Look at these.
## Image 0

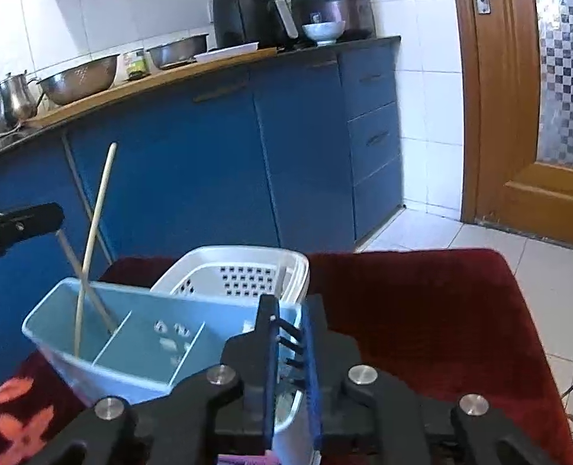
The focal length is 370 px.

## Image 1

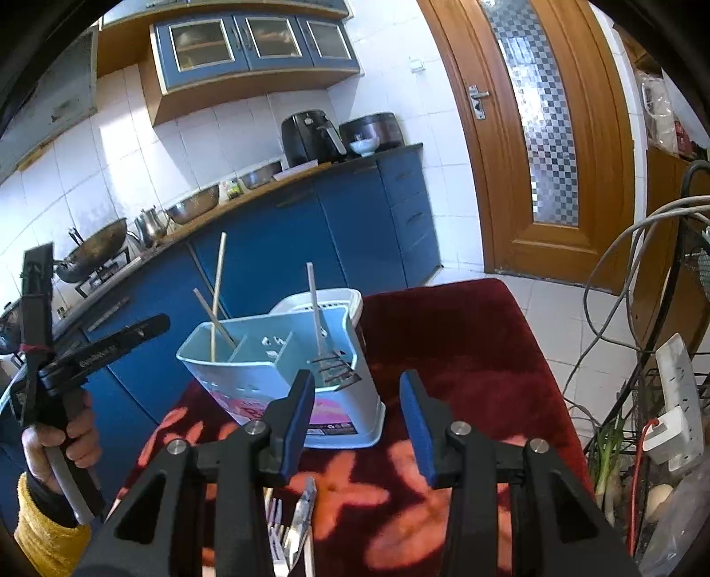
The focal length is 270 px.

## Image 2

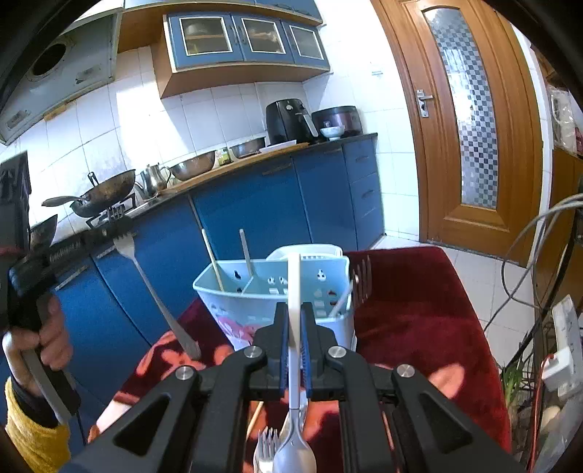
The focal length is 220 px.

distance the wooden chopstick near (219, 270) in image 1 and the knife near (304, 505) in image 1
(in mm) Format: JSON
{"value_mm": 271}
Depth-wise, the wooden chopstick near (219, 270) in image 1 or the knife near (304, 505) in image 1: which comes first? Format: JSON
{"value": "knife"}
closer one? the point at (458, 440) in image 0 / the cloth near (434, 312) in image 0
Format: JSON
{"value": "point at (458, 440) in image 0"}
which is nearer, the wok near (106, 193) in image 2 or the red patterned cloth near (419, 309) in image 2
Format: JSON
{"value": "red patterned cloth"}
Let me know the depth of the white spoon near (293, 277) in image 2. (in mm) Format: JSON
{"value_mm": 128}
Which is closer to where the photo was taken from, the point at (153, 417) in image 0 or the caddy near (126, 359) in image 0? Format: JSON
{"value": "point at (153, 417) in image 0"}
